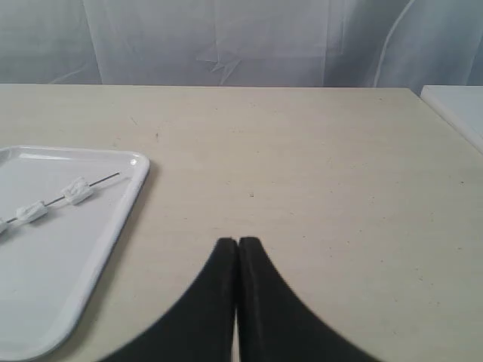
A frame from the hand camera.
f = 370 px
Distance of the metal skewer at pixel (116,173) from the gripper fingertips? No need to be exact. -> about 353mm
